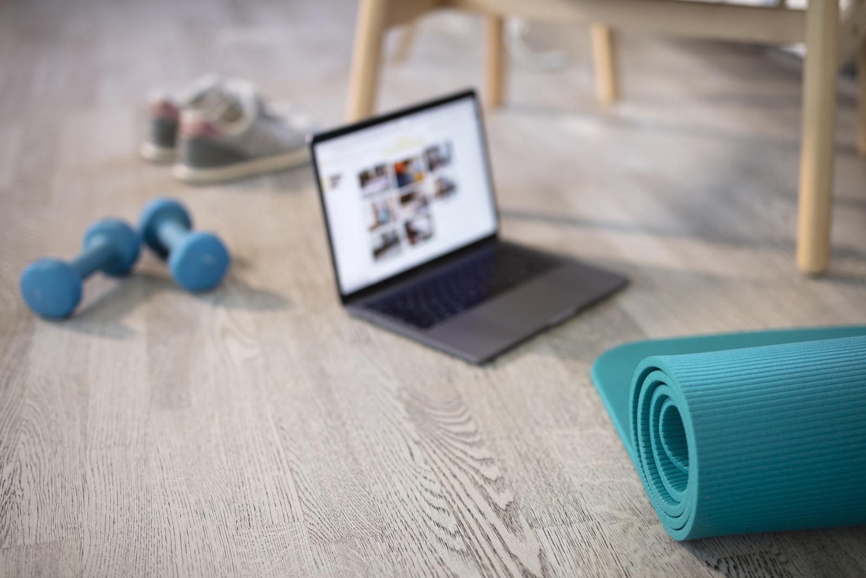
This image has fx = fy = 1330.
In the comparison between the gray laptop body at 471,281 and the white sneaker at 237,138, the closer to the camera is the gray laptop body.
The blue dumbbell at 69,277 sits 5.0 ft from the camera.
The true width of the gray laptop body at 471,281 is 1.0 ft.
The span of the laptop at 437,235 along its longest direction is 1.1 ft.
